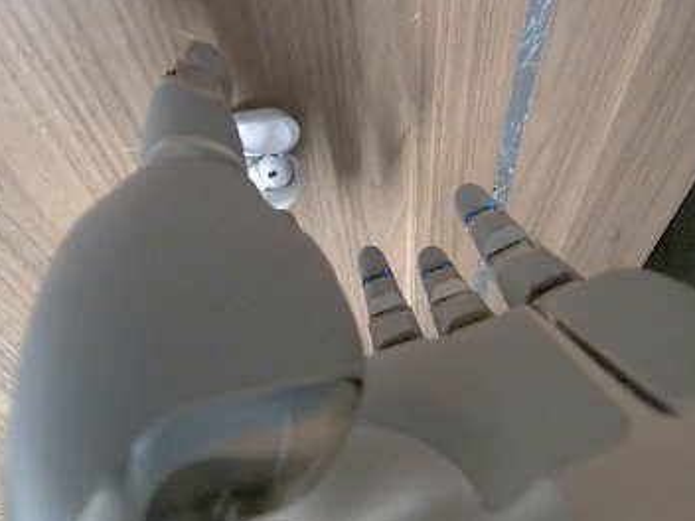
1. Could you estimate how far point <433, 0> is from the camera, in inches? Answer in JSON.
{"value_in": 8.1}
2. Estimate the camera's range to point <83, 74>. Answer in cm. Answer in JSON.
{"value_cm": 15.9}
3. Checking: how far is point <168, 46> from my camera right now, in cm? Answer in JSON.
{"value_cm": 16.6}
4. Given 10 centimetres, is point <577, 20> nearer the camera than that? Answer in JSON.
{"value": false}
